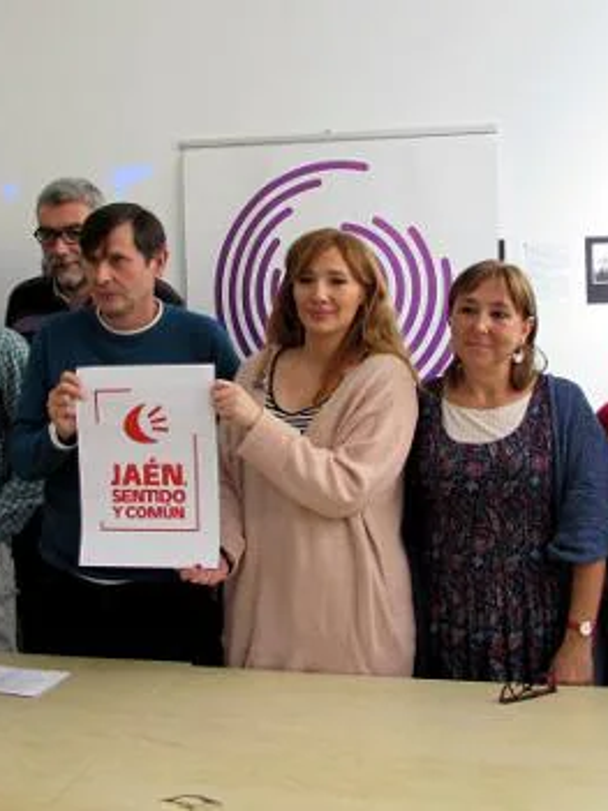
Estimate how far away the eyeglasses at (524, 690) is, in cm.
201.2
